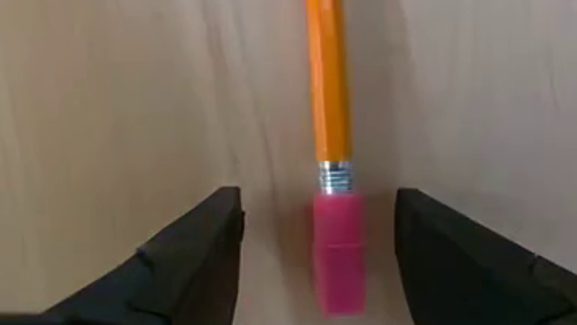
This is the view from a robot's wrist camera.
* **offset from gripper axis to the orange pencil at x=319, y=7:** 0.2 cm to the left and 4.1 cm up
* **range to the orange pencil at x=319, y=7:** 11.0 cm
